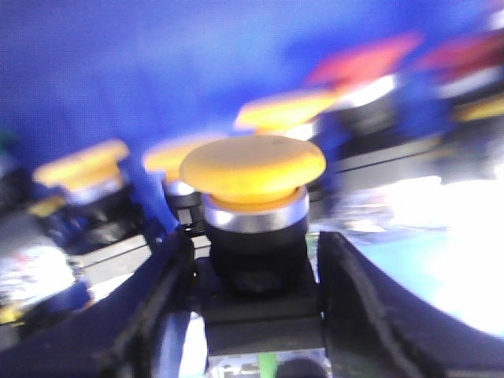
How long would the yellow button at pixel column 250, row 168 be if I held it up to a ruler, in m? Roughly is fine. Around 0.03 metres.
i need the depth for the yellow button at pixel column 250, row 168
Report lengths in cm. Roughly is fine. Around 8 centimetres.
